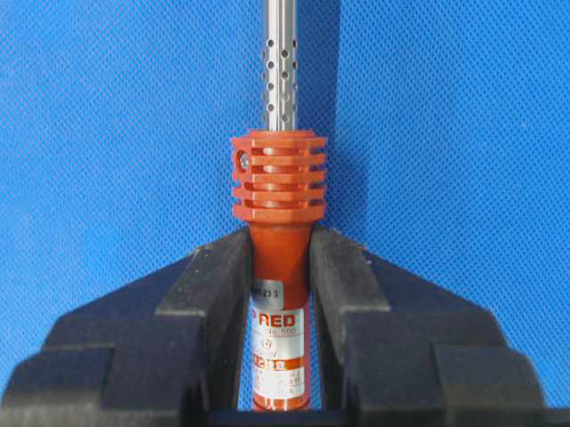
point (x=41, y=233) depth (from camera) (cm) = 15.6
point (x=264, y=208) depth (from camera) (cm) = 14.4
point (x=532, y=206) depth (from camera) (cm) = 15.1
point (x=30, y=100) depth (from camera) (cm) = 15.1
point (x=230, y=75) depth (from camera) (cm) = 14.8
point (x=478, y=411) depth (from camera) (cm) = 6.7
